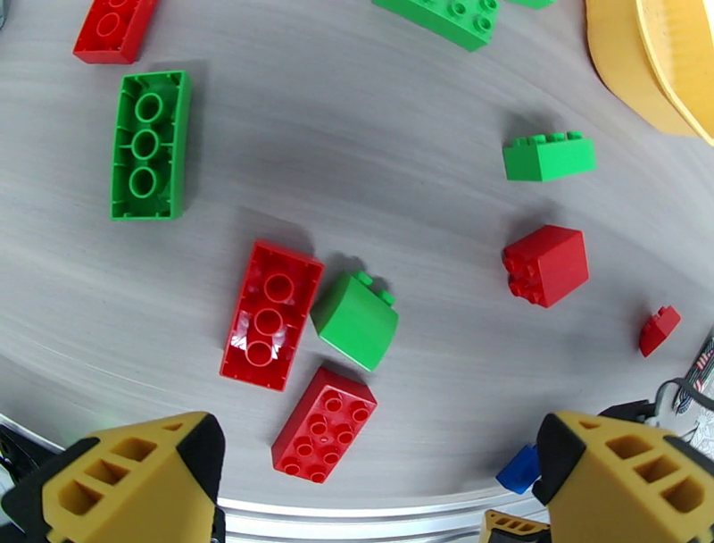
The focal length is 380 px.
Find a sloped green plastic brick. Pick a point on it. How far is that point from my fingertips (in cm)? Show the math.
Where the fingertips would meet: pixel (378, 448), depth ~ 9.0 cm
Sloped green plastic brick: pixel (355, 320), depth ~ 16.3 cm
Ahead = object depth - fingertip depth = 16.3 - 9.0 = 7.3 cm
Right of the fingertips ~ -0.8 cm
Down from the fingertips ~ -2.4 cm
Total distance = sqrt(ahead**2 + right**2 + down**2) = sqrt(7.3**2 + (-0.8)**2 + (-2.4)**2) = 7.7 cm
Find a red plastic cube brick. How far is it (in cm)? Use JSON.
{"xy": [544, 264], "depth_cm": 18.6}
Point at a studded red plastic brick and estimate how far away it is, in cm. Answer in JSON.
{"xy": [324, 424], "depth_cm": 17.5}
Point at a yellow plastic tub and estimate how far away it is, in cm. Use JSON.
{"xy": [625, 62], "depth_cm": 16.8}
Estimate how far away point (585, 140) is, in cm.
18.1
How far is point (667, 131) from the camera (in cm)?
21.0
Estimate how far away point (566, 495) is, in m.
0.07
